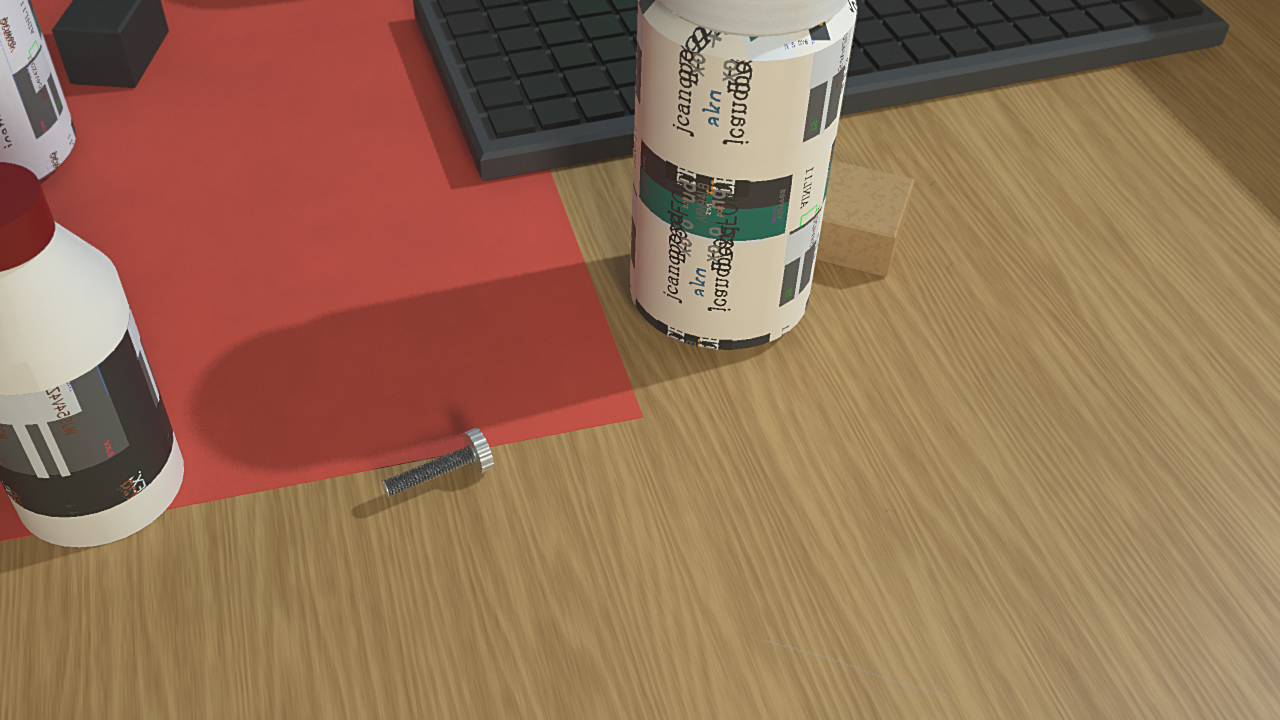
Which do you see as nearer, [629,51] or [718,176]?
[718,176]

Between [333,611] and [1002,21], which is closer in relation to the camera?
[333,611]

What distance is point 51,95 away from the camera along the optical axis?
19.82 inches

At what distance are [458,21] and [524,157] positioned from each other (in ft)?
0.315

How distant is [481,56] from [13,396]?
274mm

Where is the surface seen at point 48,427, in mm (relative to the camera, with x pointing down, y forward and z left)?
(19, 355, 163)

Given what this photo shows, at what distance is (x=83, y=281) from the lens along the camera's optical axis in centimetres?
34.6

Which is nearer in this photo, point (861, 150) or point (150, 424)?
point (150, 424)

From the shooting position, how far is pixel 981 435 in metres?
0.436

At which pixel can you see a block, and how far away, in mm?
(109, 40), 544 mm

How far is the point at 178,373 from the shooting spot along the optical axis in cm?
44.5

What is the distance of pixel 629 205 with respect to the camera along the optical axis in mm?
516

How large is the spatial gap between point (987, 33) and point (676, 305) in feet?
0.777

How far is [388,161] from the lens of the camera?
531mm

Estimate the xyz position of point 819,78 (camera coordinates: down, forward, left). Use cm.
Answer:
(-8.3, 38.1, -5.3)

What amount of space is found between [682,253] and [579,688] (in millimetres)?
145

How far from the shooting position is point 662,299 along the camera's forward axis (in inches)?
17.59

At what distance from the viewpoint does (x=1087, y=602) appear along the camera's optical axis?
39.0 centimetres
